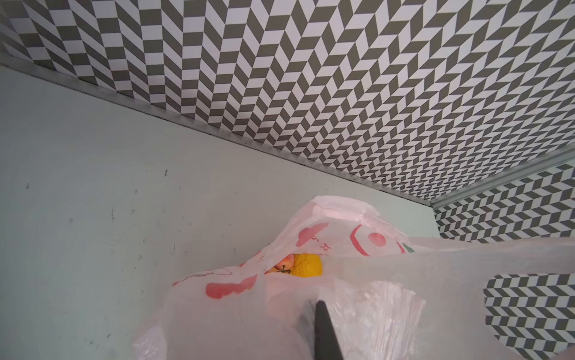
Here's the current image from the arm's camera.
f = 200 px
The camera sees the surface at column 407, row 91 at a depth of three hundred eighty-two millimetres.
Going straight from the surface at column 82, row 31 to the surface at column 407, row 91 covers five hundred thirty-five millimetres.
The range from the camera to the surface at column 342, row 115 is four hundred thirty millimetres.
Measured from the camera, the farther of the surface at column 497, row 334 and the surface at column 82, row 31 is the surface at column 497, row 334.
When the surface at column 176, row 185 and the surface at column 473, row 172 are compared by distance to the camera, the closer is the surface at column 176, row 185.
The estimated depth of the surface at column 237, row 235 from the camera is three hundred ninety-one millimetres.
